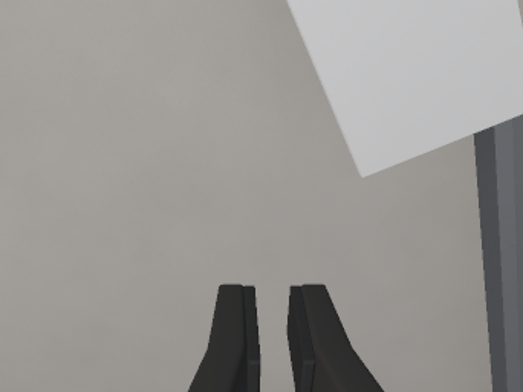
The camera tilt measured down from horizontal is 59 degrees.
